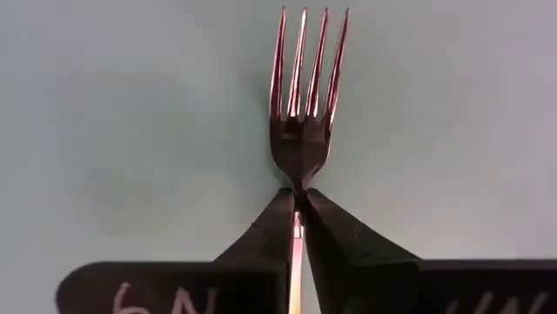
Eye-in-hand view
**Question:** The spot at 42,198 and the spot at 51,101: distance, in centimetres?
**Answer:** Approx. 4.1 centimetres

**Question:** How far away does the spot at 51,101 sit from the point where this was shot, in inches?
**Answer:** Approx. 3.8 inches

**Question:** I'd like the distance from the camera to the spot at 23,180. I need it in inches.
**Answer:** Approx. 4.3 inches

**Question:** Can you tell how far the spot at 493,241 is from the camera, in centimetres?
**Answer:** Approx. 12.5 centimetres

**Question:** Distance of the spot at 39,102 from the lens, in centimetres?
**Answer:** Approx. 9.7 centimetres

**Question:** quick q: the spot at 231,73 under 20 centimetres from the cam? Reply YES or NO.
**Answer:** YES

